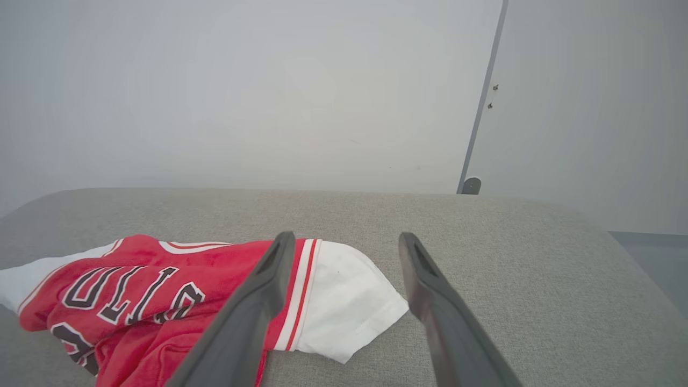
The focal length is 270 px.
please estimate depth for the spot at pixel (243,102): 56.4 centimetres
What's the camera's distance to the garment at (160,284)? 22.5 centimetres
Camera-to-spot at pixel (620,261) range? 32.3 centimetres
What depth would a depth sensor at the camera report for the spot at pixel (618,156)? 56.6 centimetres
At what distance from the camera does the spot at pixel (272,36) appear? 48.8 centimetres
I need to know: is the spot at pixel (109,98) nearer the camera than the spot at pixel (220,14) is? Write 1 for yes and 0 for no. 0
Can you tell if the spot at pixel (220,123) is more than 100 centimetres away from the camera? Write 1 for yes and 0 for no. 0
